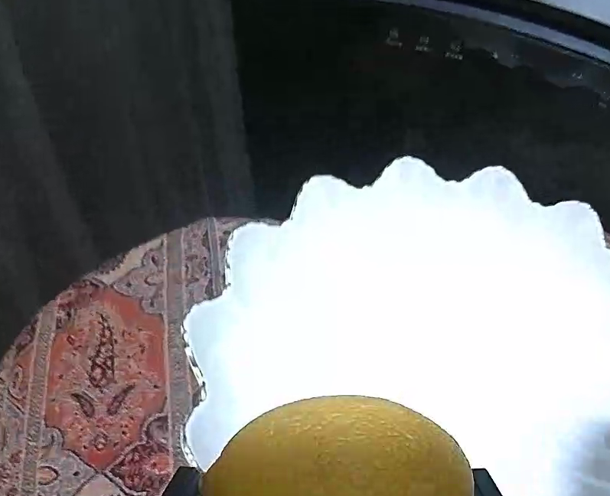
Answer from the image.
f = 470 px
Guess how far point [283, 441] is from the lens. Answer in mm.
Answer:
The camera is 85 millimetres from point [283, 441].
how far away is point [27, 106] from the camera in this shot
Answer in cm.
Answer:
Depth: 32.9 centimetres.
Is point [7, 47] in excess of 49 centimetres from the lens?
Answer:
No.
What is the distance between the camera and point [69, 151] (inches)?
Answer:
Its depth is about 15.2 inches.
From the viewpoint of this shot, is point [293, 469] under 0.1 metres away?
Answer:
Yes.
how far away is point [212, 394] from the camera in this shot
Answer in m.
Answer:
About 0.208 metres.
